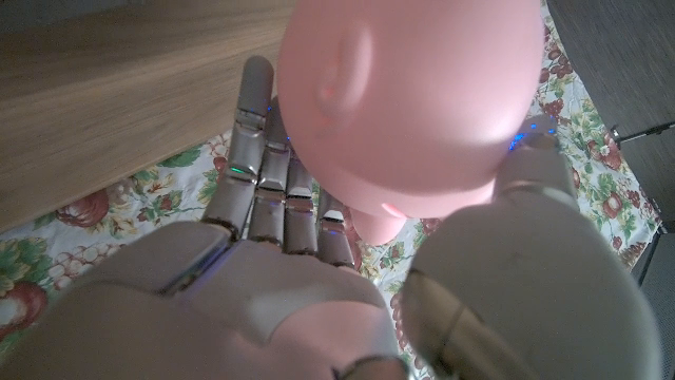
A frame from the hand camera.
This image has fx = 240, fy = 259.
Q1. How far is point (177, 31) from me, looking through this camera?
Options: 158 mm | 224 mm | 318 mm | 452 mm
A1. 224 mm

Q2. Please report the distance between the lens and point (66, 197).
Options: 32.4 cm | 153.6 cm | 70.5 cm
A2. 32.4 cm

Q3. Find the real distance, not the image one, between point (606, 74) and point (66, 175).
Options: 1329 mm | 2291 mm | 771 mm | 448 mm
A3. 2291 mm

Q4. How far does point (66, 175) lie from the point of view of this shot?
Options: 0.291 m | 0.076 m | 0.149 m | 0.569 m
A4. 0.291 m

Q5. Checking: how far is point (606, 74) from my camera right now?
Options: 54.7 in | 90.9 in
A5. 54.7 in

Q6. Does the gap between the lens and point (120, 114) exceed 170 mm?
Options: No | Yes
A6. Yes

